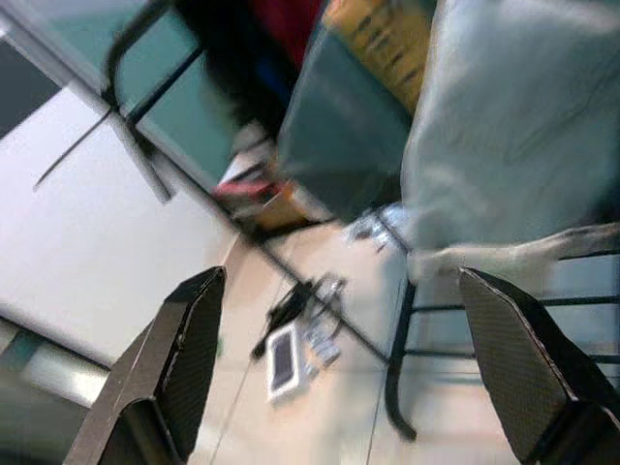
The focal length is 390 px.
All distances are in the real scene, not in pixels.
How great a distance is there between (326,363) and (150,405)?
1.102 metres

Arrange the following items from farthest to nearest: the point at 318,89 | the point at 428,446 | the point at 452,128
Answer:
the point at 428,446, the point at 318,89, the point at 452,128

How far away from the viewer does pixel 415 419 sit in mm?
863

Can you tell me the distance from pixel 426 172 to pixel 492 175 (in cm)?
3.8

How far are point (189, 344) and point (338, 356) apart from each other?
1090 millimetres

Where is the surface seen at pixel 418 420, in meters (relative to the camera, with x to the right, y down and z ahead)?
(0.240, 0.423, 0.855)

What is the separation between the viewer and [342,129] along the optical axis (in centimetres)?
32.3

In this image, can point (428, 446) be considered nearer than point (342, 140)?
No

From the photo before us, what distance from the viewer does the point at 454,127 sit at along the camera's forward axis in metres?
0.216

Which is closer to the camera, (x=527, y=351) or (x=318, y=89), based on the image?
(x=527, y=351)

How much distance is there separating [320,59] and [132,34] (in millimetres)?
244

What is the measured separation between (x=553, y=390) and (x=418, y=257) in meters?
0.183

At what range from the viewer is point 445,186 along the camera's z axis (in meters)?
0.232

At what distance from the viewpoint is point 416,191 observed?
23.4cm

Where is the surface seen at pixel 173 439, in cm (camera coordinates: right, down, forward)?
(-2.6, 4.0, 7.4)

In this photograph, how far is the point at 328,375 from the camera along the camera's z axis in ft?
3.572

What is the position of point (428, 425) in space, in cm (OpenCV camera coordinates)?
(25.5, 42.3, 83.5)

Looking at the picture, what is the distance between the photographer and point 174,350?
7.7 centimetres

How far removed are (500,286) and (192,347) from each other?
74 millimetres

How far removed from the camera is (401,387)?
930mm

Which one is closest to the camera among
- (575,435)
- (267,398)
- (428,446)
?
(575,435)

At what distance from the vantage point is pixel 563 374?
0.070 m

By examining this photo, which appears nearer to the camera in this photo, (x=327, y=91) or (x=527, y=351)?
(x=527, y=351)
